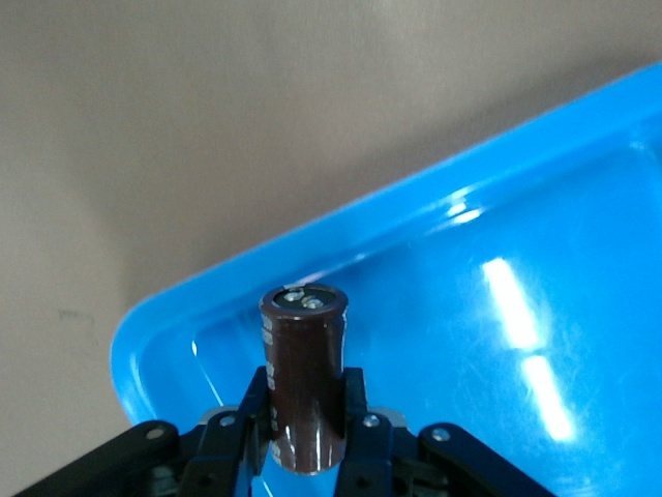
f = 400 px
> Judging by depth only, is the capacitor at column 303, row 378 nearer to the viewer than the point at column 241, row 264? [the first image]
yes
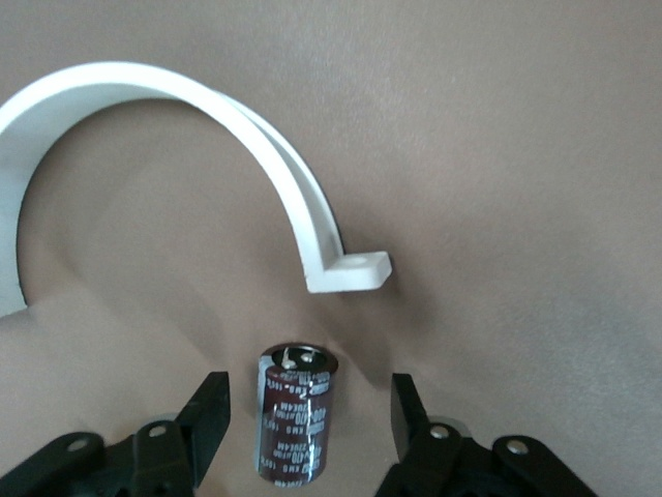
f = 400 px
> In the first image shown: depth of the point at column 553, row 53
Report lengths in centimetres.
15.2 cm
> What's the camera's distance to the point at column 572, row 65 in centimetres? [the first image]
15.2 cm
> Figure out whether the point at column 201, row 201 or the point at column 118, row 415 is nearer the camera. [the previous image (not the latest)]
the point at column 201, row 201
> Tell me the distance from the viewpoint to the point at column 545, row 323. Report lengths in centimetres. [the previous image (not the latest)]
16.7 cm
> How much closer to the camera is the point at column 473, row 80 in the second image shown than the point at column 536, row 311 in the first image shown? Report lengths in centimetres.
2.6 cm
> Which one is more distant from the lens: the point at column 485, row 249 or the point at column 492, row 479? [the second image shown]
the point at column 485, row 249
